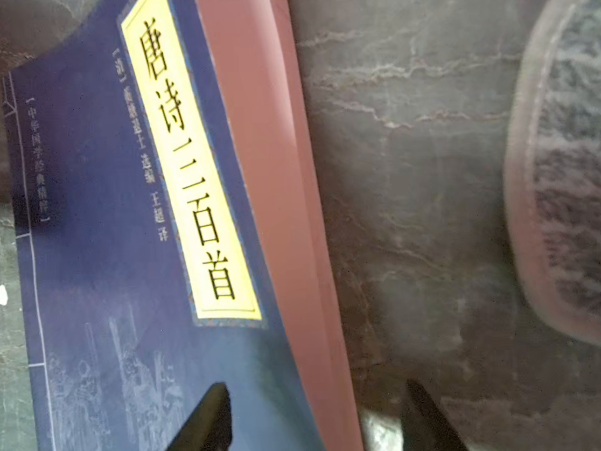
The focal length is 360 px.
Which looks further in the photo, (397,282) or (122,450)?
(122,450)

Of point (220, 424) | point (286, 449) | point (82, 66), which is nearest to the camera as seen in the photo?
point (220, 424)

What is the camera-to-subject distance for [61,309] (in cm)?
14.9

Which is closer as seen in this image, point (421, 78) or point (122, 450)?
point (421, 78)

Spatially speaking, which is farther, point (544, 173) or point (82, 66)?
point (82, 66)

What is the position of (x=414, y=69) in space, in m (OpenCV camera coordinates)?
(0.038, -0.048, 0.117)

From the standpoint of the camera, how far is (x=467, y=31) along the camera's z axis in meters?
0.112

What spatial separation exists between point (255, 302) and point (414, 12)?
10.1 cm

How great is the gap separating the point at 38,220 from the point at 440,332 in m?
0.160

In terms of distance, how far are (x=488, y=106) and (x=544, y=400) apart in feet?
0.279

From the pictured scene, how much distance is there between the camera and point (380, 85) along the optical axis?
120 millimetres

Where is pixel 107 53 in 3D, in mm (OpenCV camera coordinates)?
(-67, -56, 125)

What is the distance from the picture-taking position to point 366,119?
4.80 inches

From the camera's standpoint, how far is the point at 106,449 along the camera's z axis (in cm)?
14.5

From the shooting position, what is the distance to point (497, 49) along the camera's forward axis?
0.359 ft

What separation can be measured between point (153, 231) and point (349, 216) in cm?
6.9

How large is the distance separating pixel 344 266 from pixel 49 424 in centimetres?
13.5

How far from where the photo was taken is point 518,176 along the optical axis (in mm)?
107

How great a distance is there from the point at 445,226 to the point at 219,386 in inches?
3.14

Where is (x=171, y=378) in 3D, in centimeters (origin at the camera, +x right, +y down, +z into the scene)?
(-4.5, 5.0, 13.3)

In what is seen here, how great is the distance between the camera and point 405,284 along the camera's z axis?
0.120 m

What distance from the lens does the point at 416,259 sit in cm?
11.9

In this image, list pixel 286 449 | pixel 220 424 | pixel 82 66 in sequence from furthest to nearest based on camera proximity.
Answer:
pixel 82 66, pixel 286 449, pixel 220 424
